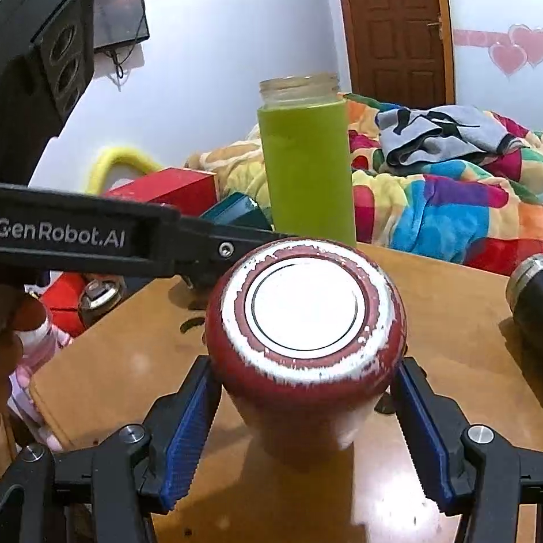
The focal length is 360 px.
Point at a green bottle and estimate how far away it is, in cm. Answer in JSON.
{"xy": [302, 114], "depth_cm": 20.5}
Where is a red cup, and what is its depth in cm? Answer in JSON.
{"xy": [304, 327], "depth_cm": 9.2}
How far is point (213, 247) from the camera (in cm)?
11.1
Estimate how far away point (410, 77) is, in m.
2.340
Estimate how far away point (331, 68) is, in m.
2.480
